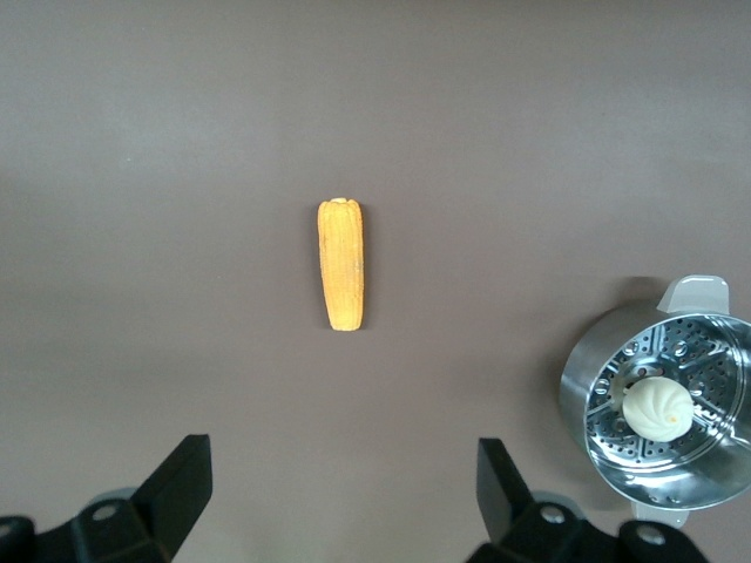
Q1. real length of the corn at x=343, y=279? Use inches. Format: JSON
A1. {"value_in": 6.2}

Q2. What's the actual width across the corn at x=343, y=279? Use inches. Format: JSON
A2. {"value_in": 2.0}

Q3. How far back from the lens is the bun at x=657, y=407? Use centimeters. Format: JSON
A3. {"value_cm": 54.0}

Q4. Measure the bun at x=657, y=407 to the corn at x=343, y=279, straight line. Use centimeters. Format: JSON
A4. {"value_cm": 40.6}

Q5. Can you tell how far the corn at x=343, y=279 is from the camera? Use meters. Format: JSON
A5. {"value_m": 0.526}

